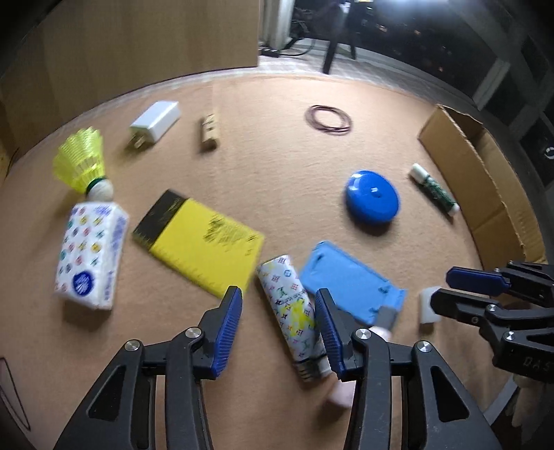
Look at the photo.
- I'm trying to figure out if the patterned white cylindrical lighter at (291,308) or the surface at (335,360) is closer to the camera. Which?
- the surface at (335,360)
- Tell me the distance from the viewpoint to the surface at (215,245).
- 14.2 cm
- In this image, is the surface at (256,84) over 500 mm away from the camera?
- no
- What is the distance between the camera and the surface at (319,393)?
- 11.0 cm
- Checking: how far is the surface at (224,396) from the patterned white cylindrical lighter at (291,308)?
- 7.4 cm
